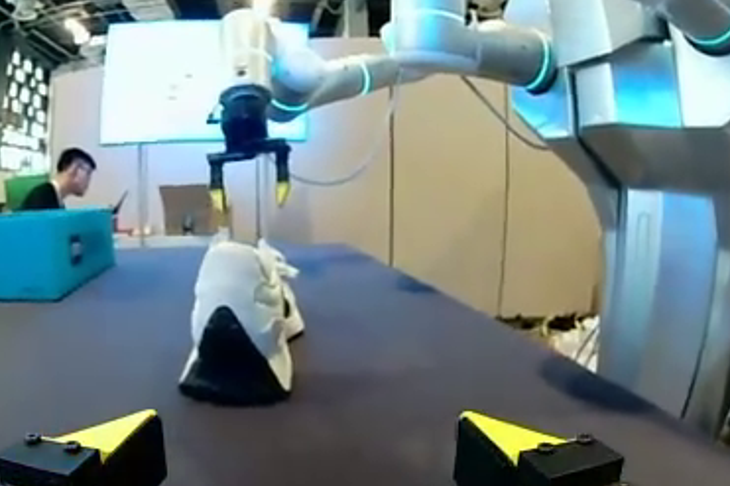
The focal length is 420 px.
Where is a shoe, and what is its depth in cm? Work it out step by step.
Location: (239, 364)
Endpoints: (192, 317), (285, 333)
Size in pixels = √((285 - 192)² + (333 - 317)²) = 94 px
Physical size ≈ 7.6 cm
Depth = focal length × physical size / size in pixels = 420 × 7.6 / 94 = 34.0 cm
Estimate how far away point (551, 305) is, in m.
2.69
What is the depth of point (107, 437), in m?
0.08
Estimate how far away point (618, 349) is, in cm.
56.3
